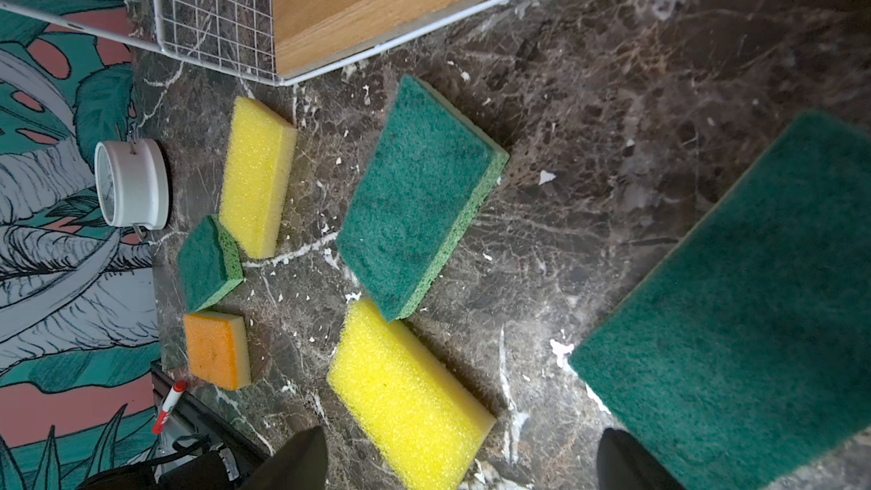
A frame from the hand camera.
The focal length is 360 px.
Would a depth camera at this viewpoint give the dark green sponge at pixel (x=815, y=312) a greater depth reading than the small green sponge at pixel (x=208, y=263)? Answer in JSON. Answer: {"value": "no"}
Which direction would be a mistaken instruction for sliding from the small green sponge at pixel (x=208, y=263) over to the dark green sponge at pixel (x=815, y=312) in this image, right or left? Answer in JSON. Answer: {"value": "left"}
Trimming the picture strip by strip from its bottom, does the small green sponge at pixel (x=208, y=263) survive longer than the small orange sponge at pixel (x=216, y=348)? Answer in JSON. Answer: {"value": "yes"}
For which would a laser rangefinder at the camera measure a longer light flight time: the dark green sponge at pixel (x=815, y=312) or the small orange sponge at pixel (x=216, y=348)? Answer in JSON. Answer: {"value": "the small orange sponge"}
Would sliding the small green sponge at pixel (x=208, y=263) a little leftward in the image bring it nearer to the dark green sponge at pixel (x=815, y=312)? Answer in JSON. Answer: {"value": "no"}
